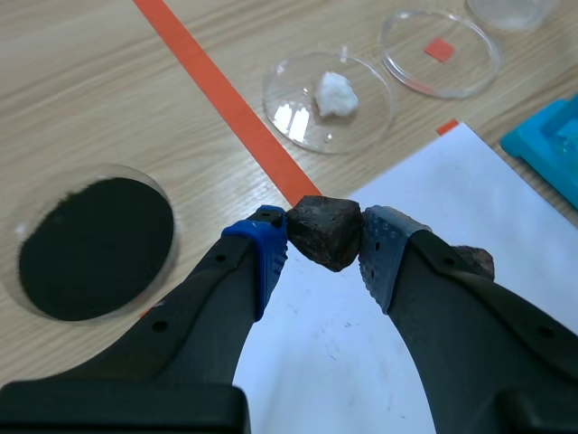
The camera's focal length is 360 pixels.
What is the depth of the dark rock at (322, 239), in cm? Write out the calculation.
Real size: about 2.8 cm
Endpoints: (319, 263), (328, 197)
Apparent size = sqrt((328 - 319)^2 + (263 - 197)^2) = 67 px
Depth = focal length * real size / apparent size = 360 * 2.8 / 67 = 15.0 cm
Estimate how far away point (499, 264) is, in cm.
20.3
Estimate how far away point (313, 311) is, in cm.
18.5
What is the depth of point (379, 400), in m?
0.17
